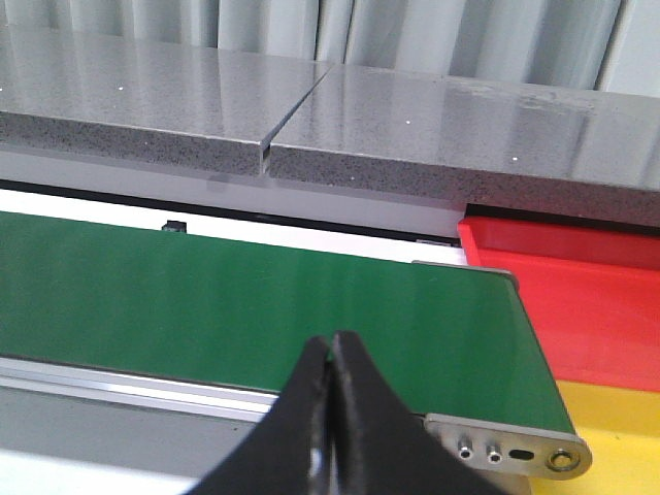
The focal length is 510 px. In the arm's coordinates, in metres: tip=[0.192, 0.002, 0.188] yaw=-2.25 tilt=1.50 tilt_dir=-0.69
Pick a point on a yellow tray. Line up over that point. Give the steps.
Yellow tray: at (617, 420)
Spot straight below the gripper: below the image
Offset right in the image ≈ 0.199 m
Offset up in the image ≈ 0.163 m
Image right, in the arm's axes = (cos(yaw), sin(yaw)) = (cos(-2.25), sin(-2.25)) = (-0.628, -0.778)
Image up, in the arm's axes = (-sin(yaw), cos(yaw)) = (0.778, -0.628)
Move = offset right × image right + offset up × image up = 0.199 × (-0.628, -0.778) + 0.163 × (0.778, -0.628) = (0.002, -0.257) m
Goal = tip + move = (0.192, 0.002) + (0.002, -0.257) = (0.194, -0.255) m
Distance to move = √(0.002² + (-0.257)²) = 0.257 m
Lined up to begin with (within 0.02 m)? 0.257 ≥ 0.02, so no
